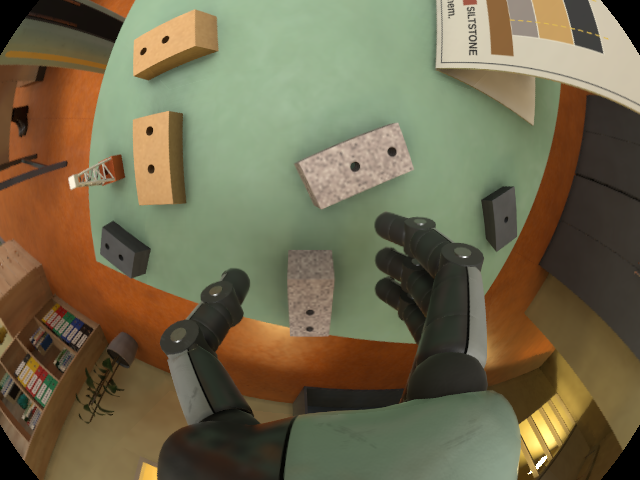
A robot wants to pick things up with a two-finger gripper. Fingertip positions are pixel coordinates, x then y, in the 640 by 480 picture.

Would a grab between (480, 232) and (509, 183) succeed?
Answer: Yes

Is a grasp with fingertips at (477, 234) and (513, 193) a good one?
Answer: Yes

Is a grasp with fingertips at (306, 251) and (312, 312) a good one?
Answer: No

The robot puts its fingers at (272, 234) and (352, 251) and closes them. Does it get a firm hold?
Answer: No

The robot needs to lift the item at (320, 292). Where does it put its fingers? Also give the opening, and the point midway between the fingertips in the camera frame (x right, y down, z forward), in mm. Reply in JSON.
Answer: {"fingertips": [[280, 291], [338, 291]], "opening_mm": 69, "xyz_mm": [-12, 61, 258]}

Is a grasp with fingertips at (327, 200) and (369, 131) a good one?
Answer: No

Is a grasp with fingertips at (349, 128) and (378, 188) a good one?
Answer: Yes

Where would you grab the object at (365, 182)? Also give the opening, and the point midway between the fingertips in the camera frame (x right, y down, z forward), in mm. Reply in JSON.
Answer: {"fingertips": [[338, 130], [365, 196]], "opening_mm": 71, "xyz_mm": [31, -73, 204]}

